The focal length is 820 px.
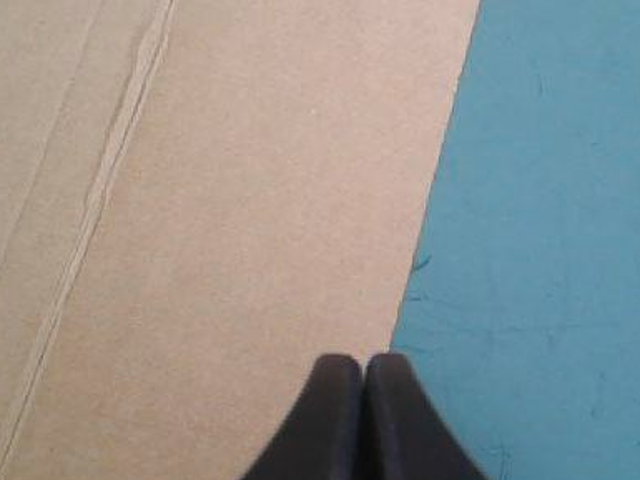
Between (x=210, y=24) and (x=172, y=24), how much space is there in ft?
0.041

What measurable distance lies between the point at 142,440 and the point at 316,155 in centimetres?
9.9

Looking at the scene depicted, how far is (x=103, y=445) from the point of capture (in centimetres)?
24.2

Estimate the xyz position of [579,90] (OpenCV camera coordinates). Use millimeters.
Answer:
(84, -49, 262)

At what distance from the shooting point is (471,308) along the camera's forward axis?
0.249 meters

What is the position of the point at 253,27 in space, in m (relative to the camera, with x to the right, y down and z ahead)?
(-0.022, -0.070, 0.268)

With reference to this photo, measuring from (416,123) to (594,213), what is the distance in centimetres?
6.2

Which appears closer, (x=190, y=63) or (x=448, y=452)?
(x=448, y=452)

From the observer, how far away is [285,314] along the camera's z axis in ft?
0.817

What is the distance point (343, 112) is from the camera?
0.262 meters

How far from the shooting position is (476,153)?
25.9 cm

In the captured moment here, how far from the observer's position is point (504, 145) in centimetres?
25.9

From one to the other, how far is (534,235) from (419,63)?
67mm

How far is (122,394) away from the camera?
0.803ft

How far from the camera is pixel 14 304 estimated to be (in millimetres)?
251

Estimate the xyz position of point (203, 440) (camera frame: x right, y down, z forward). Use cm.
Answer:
(-3.3, 5.8, 24.2)

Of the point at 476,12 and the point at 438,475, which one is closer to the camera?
the point at 438,475

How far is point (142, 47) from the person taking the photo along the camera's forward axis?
0.267m

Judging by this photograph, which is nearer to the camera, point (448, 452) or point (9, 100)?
point (448, 452)

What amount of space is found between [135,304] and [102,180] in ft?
0.134

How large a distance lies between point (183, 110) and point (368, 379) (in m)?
0.172
